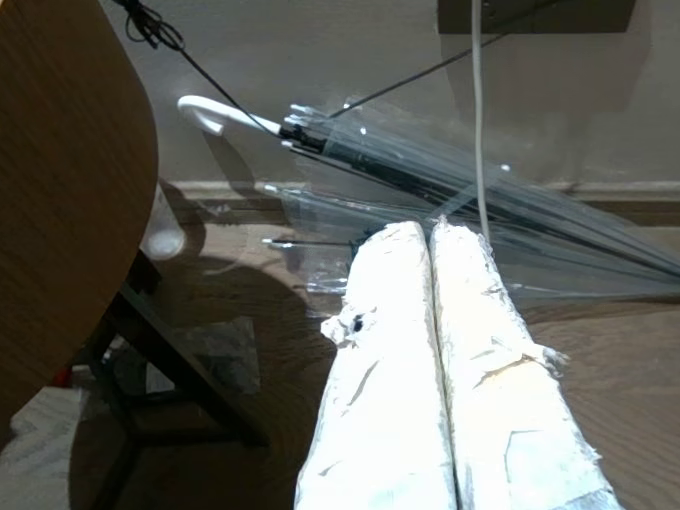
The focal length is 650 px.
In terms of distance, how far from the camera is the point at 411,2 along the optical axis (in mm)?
593

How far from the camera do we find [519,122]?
2.344 feet

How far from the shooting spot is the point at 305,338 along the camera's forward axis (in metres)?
0.794

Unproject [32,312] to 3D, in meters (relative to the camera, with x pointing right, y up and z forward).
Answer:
(-0.140, -0.027, 0.304)

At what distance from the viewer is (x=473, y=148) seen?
738 mm

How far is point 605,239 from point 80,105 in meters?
0.591

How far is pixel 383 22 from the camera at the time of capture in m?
0.615

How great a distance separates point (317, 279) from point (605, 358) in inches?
14.15

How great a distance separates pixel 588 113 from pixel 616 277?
0.645 ft

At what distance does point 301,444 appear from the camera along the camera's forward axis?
2.393 ft

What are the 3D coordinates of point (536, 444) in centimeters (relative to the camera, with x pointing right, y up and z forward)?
(2.2, -2.1, 7.1)

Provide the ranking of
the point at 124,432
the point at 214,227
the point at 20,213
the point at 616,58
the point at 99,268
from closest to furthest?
the point at 20,213
the point at 99,268
the point at 616,58
the point at 124,432
the point at 214,227

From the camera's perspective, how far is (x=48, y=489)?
73.7cm

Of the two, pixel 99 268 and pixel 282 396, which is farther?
pixel 282 396

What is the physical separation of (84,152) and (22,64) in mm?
52

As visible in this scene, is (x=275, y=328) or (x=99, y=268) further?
(x=275, y=328)

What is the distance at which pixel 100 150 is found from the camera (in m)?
0.328

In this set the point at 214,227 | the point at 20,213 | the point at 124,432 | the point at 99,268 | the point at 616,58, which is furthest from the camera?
the point at 214,227

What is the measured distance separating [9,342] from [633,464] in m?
0.628

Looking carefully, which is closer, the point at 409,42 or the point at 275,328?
the point at 409,42

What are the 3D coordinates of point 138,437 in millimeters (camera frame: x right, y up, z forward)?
(-226, -206, 735)

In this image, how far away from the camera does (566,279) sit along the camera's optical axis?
2.483ft

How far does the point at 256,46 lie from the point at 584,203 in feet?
1.313
